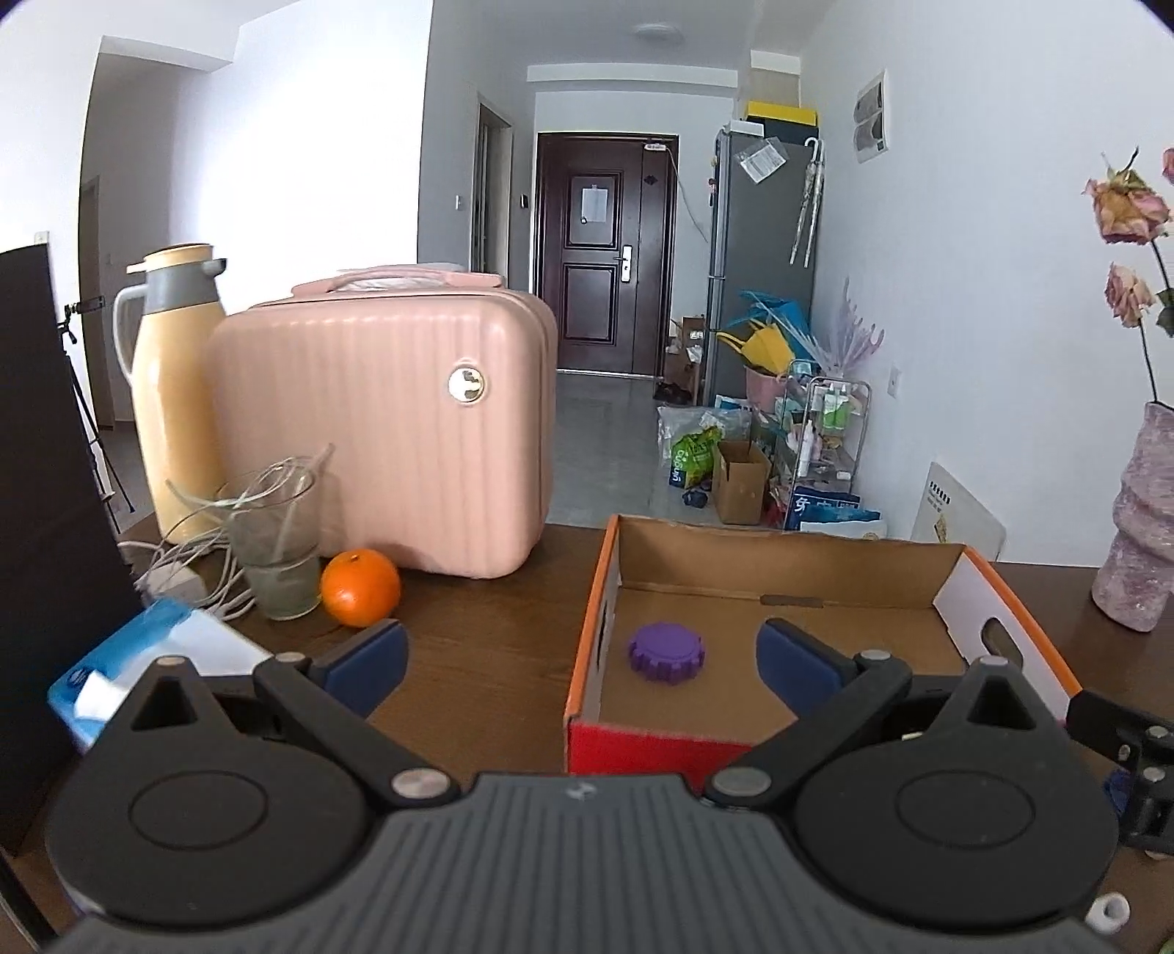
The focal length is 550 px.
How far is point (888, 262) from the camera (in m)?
1.624
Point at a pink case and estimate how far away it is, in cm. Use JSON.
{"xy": [382, 426], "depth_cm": 39.6}
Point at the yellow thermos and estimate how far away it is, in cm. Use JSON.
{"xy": [173, 382], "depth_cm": 41.8}
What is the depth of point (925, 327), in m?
1.368
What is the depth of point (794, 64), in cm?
251.9
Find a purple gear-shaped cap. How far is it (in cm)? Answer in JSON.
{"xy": [666, 652], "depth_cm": 36.2}
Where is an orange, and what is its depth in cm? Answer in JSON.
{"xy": [360, 588], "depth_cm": 37.6}
